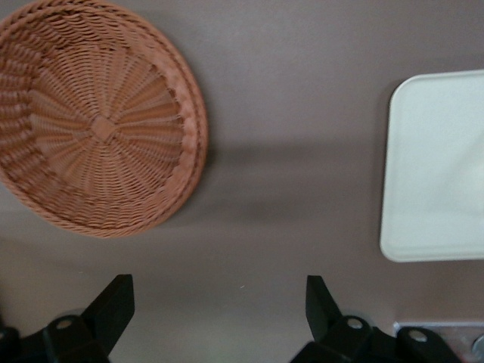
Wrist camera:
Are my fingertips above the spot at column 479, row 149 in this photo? No.
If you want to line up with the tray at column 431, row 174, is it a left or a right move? Right.
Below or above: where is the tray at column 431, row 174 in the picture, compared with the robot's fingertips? Above.
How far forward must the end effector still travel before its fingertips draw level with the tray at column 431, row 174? Roughly 24.9 centimeters.
